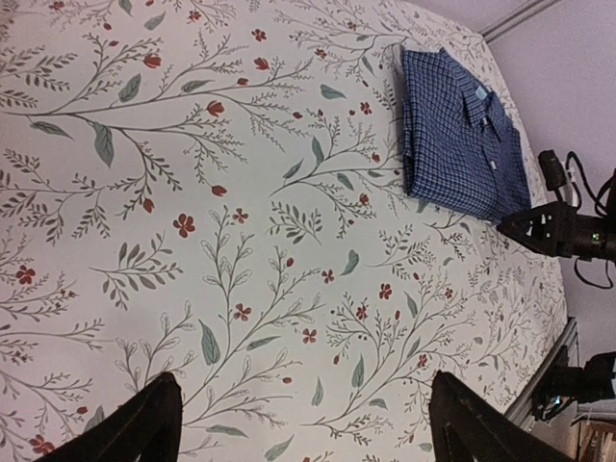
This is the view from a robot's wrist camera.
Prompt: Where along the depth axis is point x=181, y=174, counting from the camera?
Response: 9.4 inches

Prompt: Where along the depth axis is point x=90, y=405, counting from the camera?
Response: 6.8 inches

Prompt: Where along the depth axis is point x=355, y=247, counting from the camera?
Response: 12.0 inches

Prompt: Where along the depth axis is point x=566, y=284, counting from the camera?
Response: 24.0 inches

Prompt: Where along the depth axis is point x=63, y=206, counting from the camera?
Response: 7.6 inches

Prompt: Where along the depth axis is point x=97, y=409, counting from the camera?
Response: 6.9 inches

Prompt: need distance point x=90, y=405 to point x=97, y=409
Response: 0.2 inches

